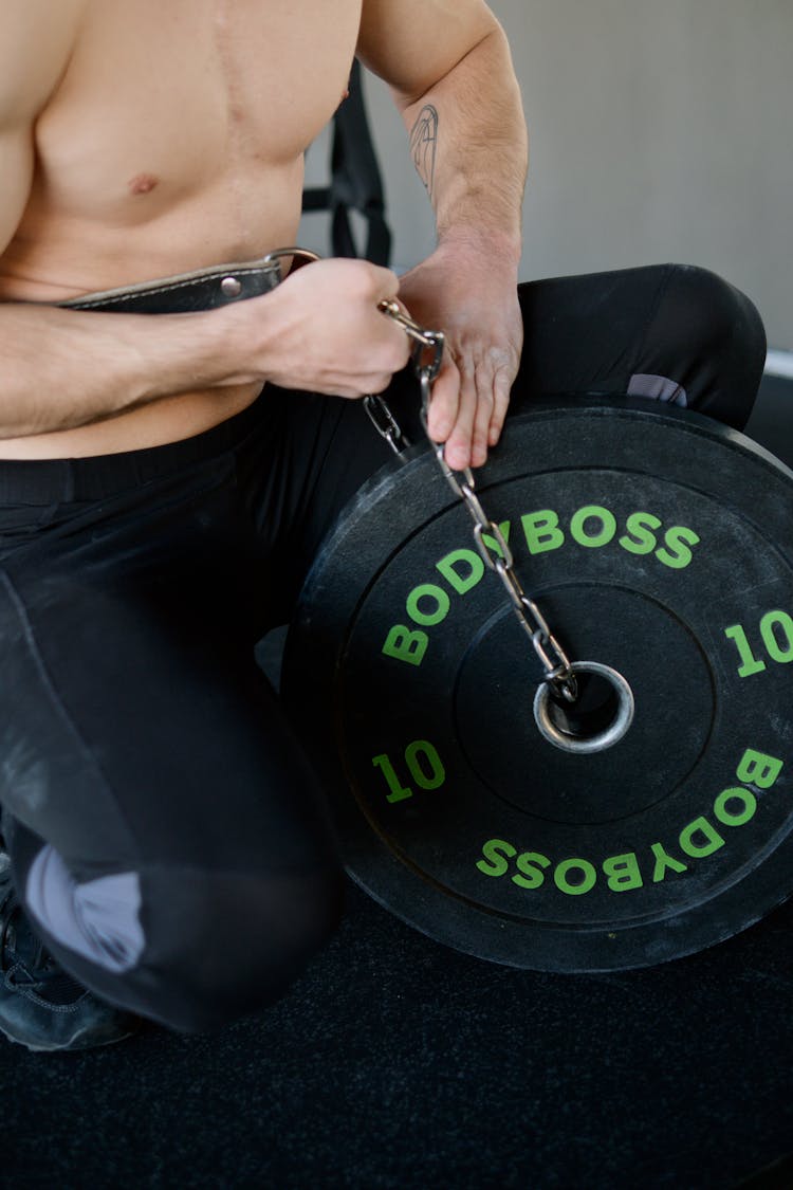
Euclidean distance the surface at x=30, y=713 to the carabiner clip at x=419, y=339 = 0.4 m.
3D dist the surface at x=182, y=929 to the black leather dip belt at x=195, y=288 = 0.5 m.
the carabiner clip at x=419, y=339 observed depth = 1.5 m.
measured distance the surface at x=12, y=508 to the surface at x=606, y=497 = 0.5 m.
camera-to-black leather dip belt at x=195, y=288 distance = 1.5 m.
